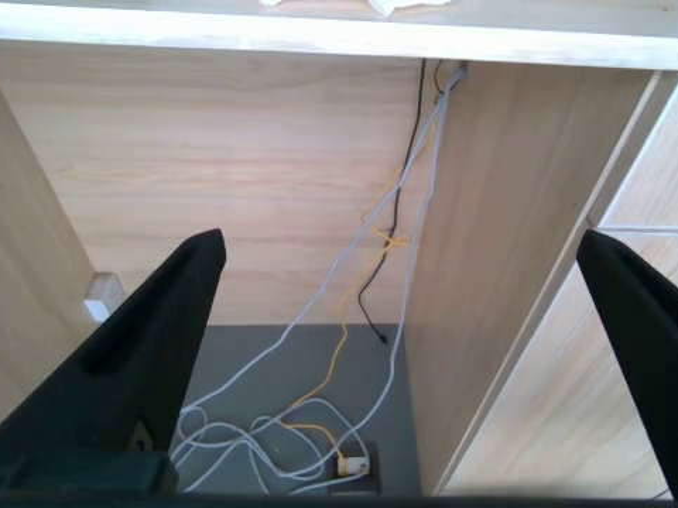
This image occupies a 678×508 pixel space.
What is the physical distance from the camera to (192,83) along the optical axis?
32.57 inches

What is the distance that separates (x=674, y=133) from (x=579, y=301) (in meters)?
0.204

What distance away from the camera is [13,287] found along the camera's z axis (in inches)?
34.26

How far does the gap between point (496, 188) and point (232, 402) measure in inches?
33.88

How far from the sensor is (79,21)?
9.61 inches

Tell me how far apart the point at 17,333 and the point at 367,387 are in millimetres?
743

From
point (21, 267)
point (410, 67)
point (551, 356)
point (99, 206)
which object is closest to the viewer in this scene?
point (551, 356)

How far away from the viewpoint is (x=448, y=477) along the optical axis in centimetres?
80.5

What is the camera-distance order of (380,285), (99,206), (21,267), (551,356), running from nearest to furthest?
(551,356) → (21,267) → (99,206) → (380,285)

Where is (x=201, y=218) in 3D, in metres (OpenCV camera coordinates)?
(-0.299, -0.076, 1.043)

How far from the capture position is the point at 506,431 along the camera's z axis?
64.9 centimetres

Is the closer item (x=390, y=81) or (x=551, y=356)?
(x=551, y=356)

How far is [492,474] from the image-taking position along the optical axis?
77.9 centimetres

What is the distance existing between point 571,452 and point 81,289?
1.044 m

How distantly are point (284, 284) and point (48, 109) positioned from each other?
1.976 ft

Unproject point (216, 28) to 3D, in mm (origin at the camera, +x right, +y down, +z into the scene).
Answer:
(-61, -114, 242)

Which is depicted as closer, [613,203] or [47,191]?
[613,203]

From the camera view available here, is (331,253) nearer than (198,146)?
No

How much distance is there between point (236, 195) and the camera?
0.996m

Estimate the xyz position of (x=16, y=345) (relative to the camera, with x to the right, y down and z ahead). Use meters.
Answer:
(-0.583, 0.166, 0.879)

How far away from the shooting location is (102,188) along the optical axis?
0.987 metres

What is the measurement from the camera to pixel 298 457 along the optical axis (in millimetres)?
1075

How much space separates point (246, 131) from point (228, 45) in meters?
0.661
